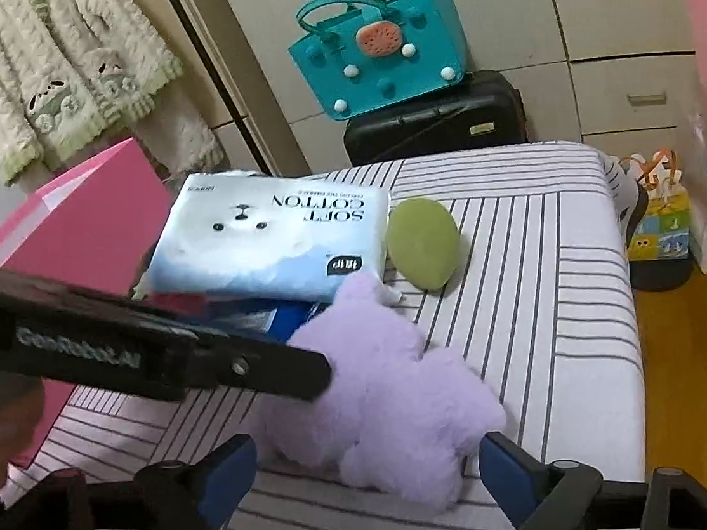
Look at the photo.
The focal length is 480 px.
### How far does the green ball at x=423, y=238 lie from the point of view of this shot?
Roughly 23 centimeters.

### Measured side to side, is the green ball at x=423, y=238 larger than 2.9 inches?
No.

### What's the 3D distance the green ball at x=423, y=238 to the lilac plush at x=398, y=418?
I get 11 centimeters.

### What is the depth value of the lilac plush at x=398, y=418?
I'd say 16 centimeters.

